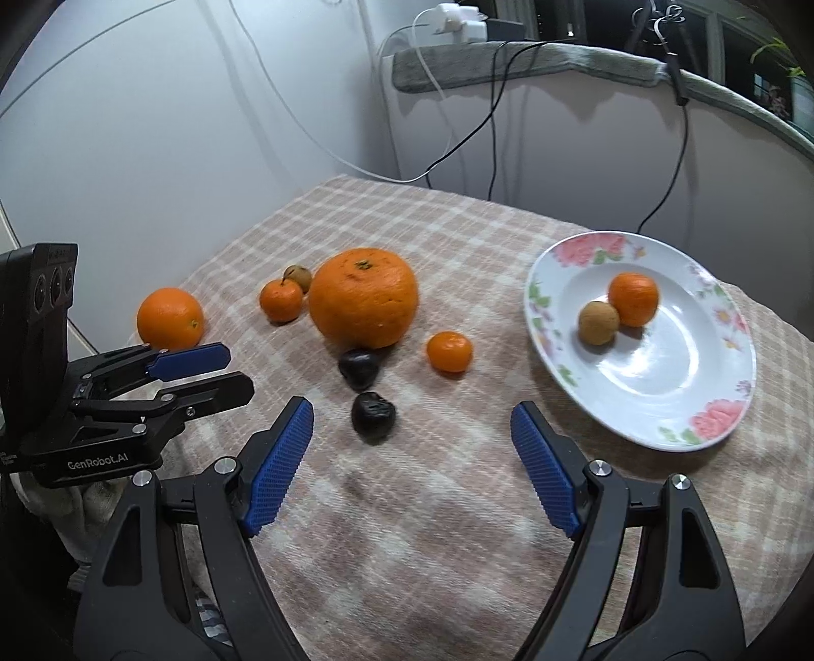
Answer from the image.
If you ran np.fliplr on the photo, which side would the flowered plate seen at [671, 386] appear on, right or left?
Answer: Left.
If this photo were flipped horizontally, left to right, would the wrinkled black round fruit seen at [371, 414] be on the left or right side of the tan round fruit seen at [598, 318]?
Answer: Right.
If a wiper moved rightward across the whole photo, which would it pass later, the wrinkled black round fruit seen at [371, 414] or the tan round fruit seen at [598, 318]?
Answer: The tan round fruit.
